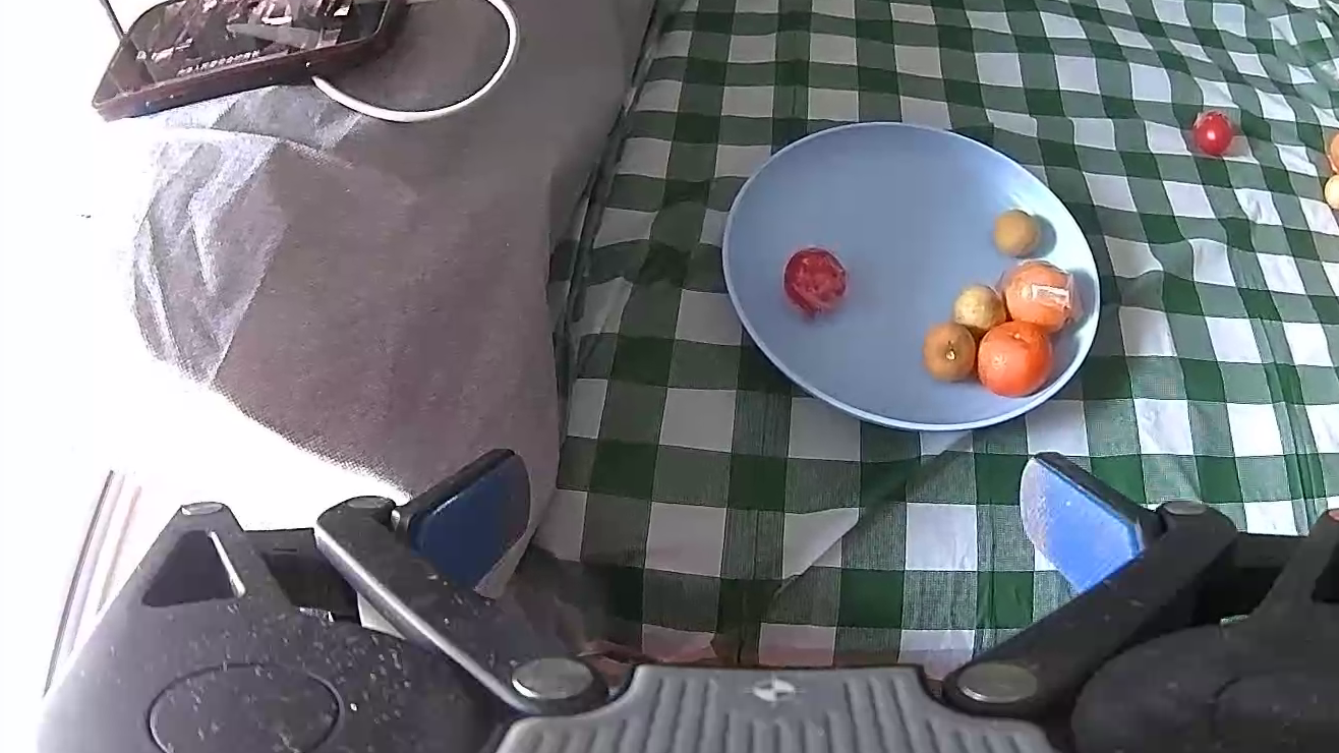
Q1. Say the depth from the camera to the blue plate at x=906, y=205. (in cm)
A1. 42.5 cm

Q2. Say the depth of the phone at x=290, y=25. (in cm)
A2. 25.0 cm

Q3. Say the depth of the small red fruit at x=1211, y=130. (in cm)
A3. 46.8 cm

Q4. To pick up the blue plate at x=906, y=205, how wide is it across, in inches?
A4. 7.7 in

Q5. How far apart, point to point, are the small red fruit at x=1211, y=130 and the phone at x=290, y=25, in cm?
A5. 54.9 cm

